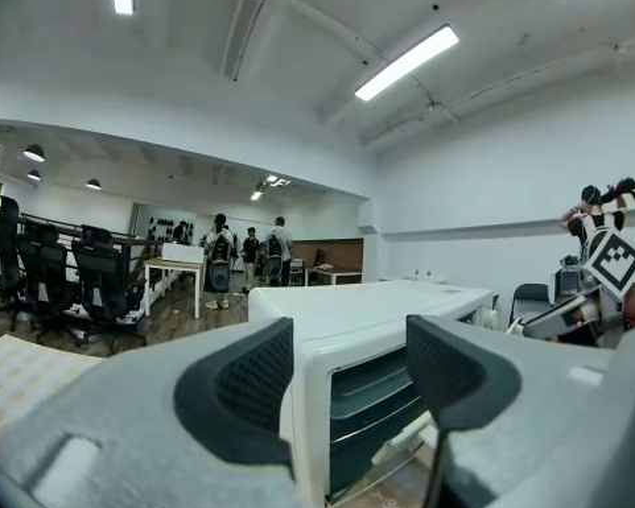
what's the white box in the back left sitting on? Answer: a table with a light top
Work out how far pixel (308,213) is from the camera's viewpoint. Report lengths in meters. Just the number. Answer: 5.60
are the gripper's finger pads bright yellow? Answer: No, the gripper's finger pads are black.
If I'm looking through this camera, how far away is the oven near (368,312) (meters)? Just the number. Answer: 0.25
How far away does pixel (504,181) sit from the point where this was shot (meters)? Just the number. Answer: 1.59
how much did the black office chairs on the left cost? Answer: can't tell from the photo
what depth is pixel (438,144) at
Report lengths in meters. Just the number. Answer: 2.33
